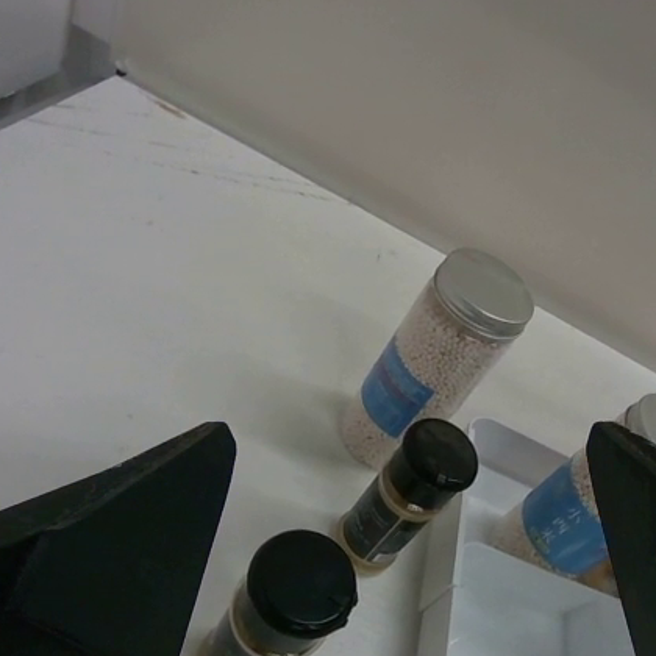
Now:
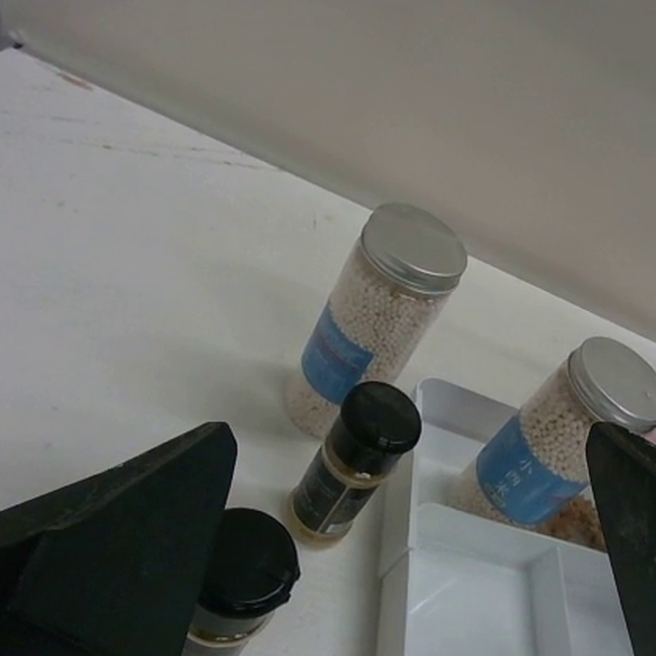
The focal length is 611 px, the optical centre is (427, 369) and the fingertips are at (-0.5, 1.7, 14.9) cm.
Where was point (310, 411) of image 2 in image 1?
[364, 440]
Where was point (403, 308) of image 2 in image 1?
[468, 350]
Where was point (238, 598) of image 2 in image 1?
[299, 618]
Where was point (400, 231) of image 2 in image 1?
[471, 276]
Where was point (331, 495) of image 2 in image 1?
[384, 525]
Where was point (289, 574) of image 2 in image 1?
[348, 599]
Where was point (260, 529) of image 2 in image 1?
[323, 553]
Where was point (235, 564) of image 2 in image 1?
[298, 585]
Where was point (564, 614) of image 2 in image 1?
out of view
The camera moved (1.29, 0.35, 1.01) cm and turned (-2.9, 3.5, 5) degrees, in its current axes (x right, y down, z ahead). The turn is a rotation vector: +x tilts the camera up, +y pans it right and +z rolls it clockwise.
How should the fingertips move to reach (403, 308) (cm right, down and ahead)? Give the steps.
Same point in image 1: (468, 350)
Lens distortion: small
Corrected for the turn = (468, 350) rotated by (2.9, -3.5, -5) degrees = (428, 317)
Parallax in x = 428 - 403 = 25 px
Pixels from centre = 428 - 427 = 1 px
Depth = (focal length * move right - pixels from centre * move ahead) / parallax = (611 * 1.29 - 1 * 1.01) / 25 = (788.19 - 1.01) / 25 = 787.18 / 25 = 31.5 cm
Right of the camera = (x - centre x) * depth / focal length = (403 - 427) * 31.5 / 611 = -1.2 cm
Down from the camera = (y - centre y) * depth / focal length = (308 - 369) * 31.5 / 611 = -3.1 cm
From the fingertips = (right, down, depth) - fingertips = (-1.2, -3.1, 31.5) - (-0.5, 1.7, 14.9) = (-0.7, -4.8, 16.6) cm
If I closed now, would that point be between the fingertips? no
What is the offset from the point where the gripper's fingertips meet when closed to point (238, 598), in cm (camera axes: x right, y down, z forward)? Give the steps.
Same point in image 1: (299, 618)
Lens distortion: small
Corrected for the turn = (299, 618) rotated by (2.9, -3.5, -5) degrees = (283, 597)
Parallax in x = 283 - 238 = 45 px
Pixels from centre = 283 - 427 = -144 px
Depth = (focal length * move right - pixels from centre * move ahead) / parallax = (611 * 1.29 - (-144) * 1.01) / 45 = (788.19 - (-145.44)) / 45 = 933.63 / 45 = 20.7 cm
Right of the camera = (x - centre x) * depth / focal length = (238 - 427) * 20.7 / 611 = -6.4 cm
Down from the camera = (y - centre y) * depth / focal length = (598 - 369) * 20.7 / 611 = 7.8 cm
From the fingertips = (right, down, depth) - fingertips = (-6.4, 7.8, 20.7) - (-0.5, 1.7, 14.9) = (-5.9, 6.1, 5.8) cm
If I closed now, would that point be between the fingertips? no
